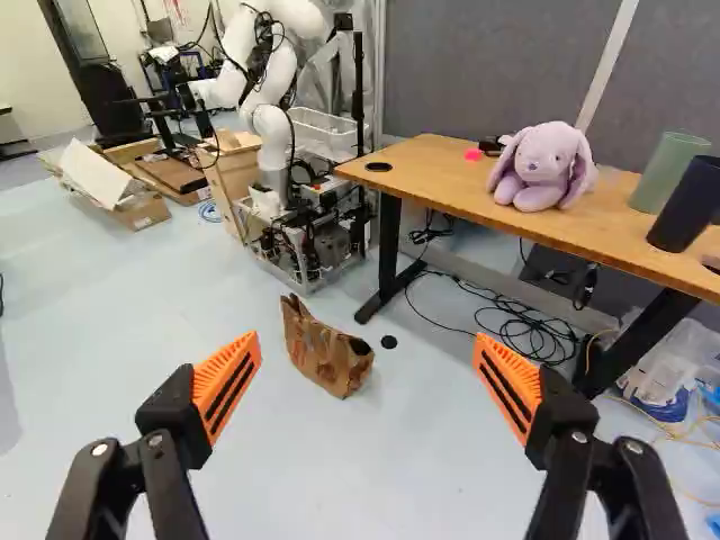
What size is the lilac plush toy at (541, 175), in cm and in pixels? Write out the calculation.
Actual size ≈ 18.2 cm
Opposite edges: (535, 125), (545, 209)
Size in the image = √((545 − 535)² + (209 − 125)²) = 85 px
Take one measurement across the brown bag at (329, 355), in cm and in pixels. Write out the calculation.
Actual size ≈ 35.6 cm
Opposite edges: (283, 325), (365, 379)
Size in the image = √((365 − 283)² + (379 − 325)²) = 98 px
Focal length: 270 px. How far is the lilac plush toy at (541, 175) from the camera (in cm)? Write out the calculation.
Depth = focal length × actual size ÷ size in the image = 270 × 18.2 ÷ 85 = 57.8 cm
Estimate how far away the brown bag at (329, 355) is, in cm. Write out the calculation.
Depth = focal length × actual size ÷ size in the image = 270 × 35.6 ÷ 98 = 98.1 cm
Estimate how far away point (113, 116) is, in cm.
313.6
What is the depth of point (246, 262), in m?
1.60
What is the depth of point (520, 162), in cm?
58.4
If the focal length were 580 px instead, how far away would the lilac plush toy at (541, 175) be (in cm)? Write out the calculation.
Depth = focal length × actual size ÷ size in the image = 580 × 18.2 ÷ 85 = 124.2 cm
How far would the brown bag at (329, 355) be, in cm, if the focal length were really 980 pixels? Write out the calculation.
Depth = focal length × actual size ÷ size in the image = 980 × 35.6 ÷ 98 = 356.0 cm
